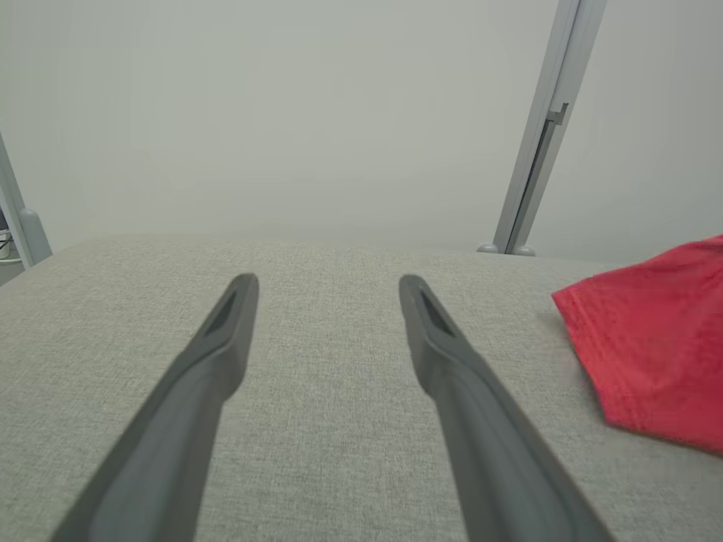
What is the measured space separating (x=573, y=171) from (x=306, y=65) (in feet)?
1.593

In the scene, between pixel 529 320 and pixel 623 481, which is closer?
pixel 623 481

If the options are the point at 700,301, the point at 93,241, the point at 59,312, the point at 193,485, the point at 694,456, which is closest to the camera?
the point at 193,485

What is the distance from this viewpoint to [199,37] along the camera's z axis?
55.2cm

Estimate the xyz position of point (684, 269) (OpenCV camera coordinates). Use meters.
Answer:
(0.214, -0.001, 0.250)

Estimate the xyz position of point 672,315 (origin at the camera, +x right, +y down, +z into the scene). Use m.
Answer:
(0.202, 0.029, 0.246)

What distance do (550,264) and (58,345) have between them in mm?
456

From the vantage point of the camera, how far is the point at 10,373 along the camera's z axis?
0.226 meters

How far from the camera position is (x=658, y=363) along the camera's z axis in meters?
0.235

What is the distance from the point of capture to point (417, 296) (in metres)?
0.096

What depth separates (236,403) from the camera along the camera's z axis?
217 mm

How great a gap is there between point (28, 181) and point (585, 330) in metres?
0.958

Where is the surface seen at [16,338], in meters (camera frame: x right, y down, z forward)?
(-0.259, 0.051, 0.256)

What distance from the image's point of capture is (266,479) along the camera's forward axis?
0.598ft

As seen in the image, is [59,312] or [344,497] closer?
[344,497]

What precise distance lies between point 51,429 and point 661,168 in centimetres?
85.7

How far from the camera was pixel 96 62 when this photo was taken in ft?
1.875

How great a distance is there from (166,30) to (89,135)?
25.1cm

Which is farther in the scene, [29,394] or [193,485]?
[29,394]

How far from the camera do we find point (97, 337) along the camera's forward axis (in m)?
0.258

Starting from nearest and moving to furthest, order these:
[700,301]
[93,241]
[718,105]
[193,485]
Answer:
[193,485], [700,301], [93,241], [718,105]

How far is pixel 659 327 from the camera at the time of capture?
247mm

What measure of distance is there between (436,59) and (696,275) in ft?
1.542
